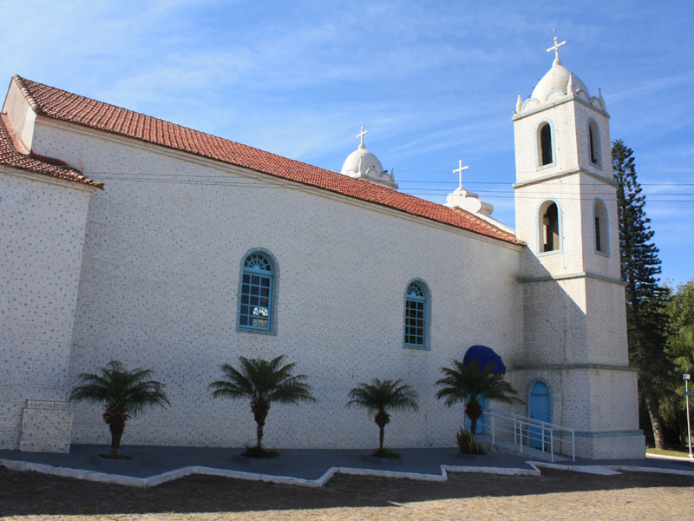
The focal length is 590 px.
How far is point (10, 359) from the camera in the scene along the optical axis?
10.5 m

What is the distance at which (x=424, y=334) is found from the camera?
63.4 feet

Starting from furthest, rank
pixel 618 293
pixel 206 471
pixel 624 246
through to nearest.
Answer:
pixel 624 246 > pixel 618 293 > pixel 206 471

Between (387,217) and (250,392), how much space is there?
831 centimetres

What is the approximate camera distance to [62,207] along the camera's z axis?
11414 mm

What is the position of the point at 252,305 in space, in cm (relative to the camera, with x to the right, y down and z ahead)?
(-247, 116, 1535)

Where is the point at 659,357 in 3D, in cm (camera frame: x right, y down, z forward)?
(1448, 448, 2733)

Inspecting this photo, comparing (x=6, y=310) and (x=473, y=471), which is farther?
(x=473, y=471)

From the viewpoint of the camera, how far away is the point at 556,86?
23.2 meters

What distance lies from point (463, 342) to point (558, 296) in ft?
13.4

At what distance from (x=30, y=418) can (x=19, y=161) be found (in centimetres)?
483

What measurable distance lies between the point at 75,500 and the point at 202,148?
10.5 m

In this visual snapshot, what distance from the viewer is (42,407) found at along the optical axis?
414 inches

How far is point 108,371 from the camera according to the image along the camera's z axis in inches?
435

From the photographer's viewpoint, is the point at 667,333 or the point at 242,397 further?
the point at 667,333

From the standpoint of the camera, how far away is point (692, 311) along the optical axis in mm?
38406

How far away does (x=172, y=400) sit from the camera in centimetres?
1338

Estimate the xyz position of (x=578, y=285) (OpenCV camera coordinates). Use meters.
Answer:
(8.13, 0.87, 20.77)

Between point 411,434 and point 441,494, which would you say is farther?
point 411,434

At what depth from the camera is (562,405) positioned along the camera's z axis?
789 inches

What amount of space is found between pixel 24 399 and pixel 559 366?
1647 centimetres

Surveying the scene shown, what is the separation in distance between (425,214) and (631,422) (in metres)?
10.2

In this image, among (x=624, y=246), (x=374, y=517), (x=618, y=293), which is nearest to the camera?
(x=374, y=517)
